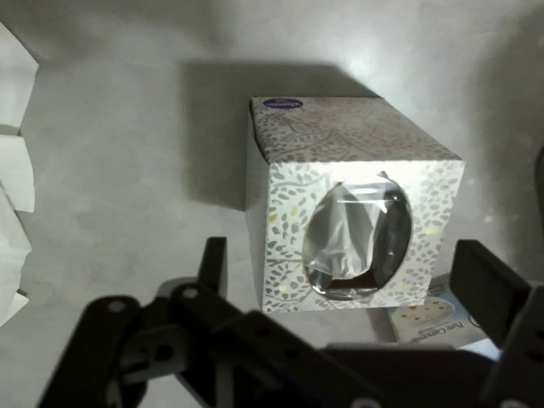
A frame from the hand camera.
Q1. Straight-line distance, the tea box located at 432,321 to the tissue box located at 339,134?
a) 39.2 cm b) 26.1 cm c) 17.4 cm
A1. b

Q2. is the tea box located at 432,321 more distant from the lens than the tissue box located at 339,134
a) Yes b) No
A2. a

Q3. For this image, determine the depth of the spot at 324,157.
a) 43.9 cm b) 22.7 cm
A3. b

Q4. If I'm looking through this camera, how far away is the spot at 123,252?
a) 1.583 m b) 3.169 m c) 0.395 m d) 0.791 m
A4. c

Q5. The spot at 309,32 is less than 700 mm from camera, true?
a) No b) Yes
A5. b

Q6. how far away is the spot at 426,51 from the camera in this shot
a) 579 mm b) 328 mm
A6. b

